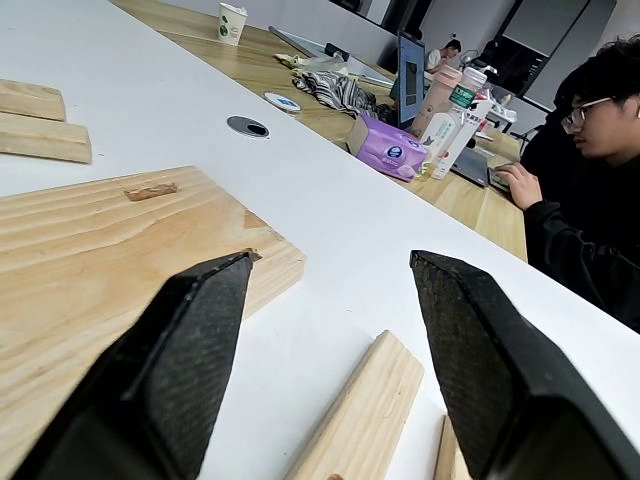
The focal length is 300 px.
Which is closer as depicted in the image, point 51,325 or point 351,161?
point 51,325

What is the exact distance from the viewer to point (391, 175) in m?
0.55

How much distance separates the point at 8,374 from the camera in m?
0.11

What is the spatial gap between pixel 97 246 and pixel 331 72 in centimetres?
82.2

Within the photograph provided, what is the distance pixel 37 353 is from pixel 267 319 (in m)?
0.12

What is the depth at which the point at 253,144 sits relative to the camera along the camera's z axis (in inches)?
16.04

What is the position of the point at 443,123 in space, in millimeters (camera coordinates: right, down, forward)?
(215, -229, 559)

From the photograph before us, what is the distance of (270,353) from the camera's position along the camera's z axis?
19.2cm

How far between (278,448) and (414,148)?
1.635 ft

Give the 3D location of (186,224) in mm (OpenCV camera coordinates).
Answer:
(-98, -17, 212)

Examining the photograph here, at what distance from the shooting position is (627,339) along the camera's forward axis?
1.311 ft

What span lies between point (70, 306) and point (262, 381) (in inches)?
4.05

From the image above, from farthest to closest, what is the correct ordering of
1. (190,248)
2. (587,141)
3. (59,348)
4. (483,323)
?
(587,141), (190,248), (59,348), (483,323)

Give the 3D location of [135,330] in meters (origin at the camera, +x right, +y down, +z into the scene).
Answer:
(-0.037, 0.016, 0.059)

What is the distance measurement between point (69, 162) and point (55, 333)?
180 millimetres

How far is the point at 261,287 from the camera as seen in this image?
208 mm

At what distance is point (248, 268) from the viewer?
0.329 ft

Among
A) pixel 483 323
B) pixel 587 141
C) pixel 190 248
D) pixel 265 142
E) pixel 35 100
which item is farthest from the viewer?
pixel 587 141

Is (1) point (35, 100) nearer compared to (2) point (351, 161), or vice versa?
(1) point (35, 100)

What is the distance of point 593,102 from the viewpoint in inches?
27.54

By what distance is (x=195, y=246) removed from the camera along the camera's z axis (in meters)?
0.20

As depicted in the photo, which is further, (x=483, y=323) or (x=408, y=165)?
(x=408, y=165)

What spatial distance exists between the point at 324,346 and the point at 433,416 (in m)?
0.08
